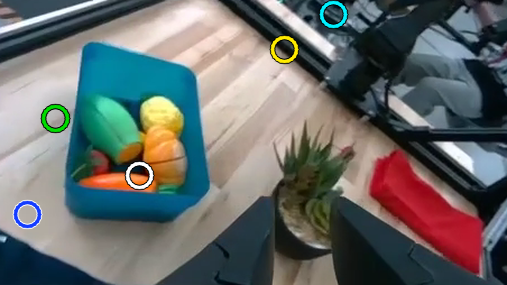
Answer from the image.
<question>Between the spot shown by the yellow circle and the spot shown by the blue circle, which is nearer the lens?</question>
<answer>spot shown by the blue circle</answer>
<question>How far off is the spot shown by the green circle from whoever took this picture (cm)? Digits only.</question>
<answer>39.9</answer>
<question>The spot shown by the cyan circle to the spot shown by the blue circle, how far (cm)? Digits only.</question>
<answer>280.0</answer>
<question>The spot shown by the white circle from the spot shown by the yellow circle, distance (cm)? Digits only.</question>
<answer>44.8</answer>
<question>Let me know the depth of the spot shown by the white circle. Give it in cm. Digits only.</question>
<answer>39.8</answer>
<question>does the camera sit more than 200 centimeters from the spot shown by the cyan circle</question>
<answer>Yes</answer>
